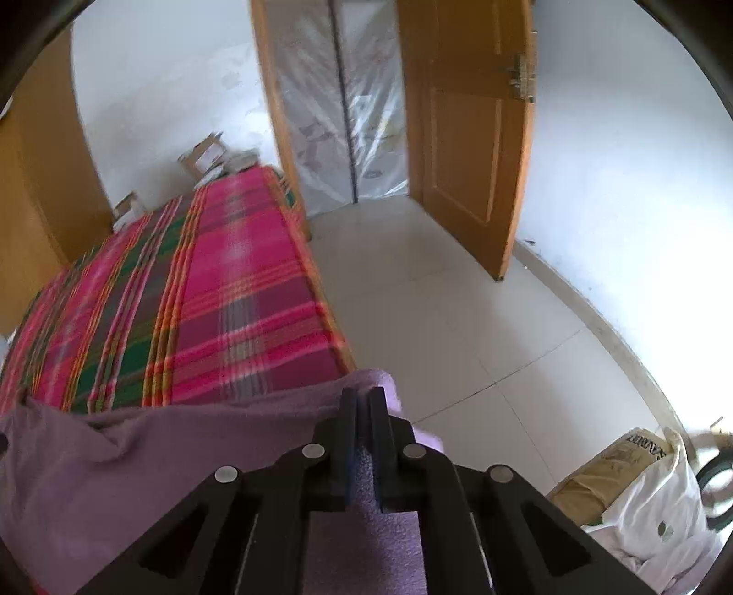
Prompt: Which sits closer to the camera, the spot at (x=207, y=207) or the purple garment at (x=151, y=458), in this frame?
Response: The purple garment at (x=151, y=458), it seems.

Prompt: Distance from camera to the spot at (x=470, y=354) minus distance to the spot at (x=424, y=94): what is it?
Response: -16.0 centimetres, approximately.

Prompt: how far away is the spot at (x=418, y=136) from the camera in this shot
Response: About 139.2 centimetres.

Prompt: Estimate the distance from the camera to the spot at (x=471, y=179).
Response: 111.7 centimetres, roughly.

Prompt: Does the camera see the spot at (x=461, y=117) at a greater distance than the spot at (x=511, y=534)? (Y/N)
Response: Y

